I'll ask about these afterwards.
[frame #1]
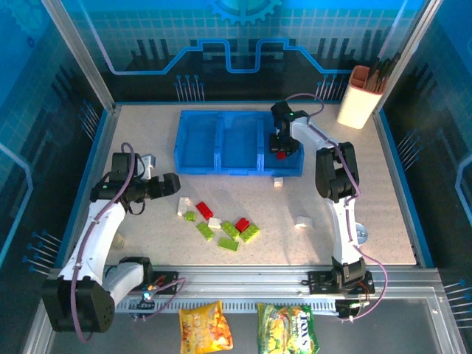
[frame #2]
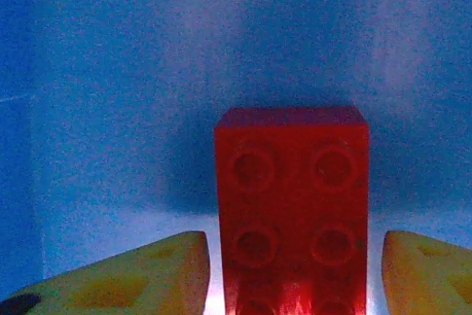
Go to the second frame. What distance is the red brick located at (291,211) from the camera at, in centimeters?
8.2
